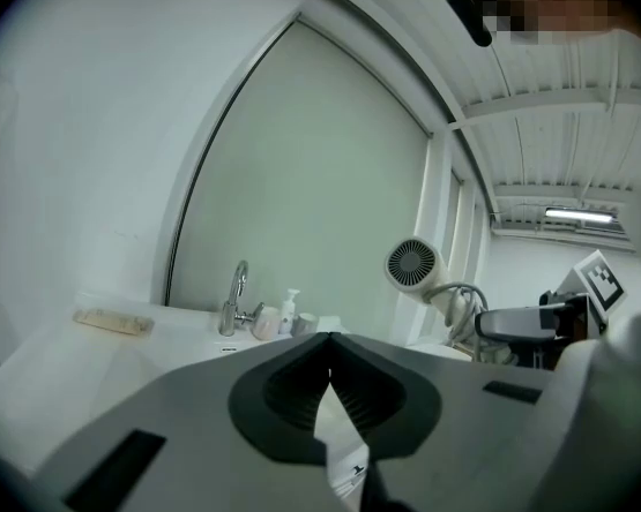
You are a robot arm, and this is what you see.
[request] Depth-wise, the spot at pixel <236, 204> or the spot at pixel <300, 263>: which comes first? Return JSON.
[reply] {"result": "spot at pixel <236, 204>"}
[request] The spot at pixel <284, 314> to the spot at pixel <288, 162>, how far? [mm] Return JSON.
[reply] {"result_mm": 681}
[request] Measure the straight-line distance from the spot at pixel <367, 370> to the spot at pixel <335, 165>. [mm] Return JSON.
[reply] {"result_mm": 1019}
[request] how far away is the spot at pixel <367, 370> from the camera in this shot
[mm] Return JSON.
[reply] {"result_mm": 72}
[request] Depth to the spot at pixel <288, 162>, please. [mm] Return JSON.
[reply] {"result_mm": 765}
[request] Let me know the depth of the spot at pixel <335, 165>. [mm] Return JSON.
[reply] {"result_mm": 915}
